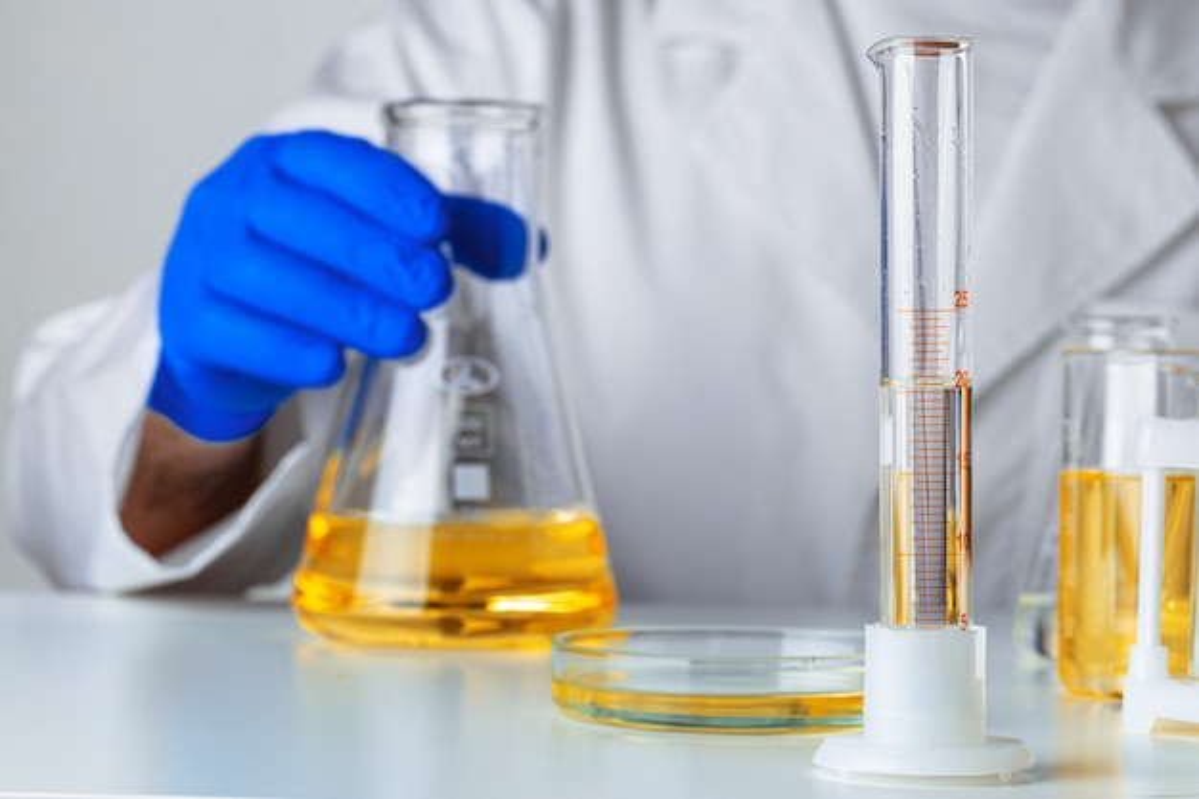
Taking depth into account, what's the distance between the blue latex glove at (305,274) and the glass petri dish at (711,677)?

~12.5 inches

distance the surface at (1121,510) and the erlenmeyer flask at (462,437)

Somewhere around 8.3 inches.

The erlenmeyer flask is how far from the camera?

Looks like 33.1 inches.

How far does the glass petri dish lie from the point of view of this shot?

Maybe 27.6 inches.

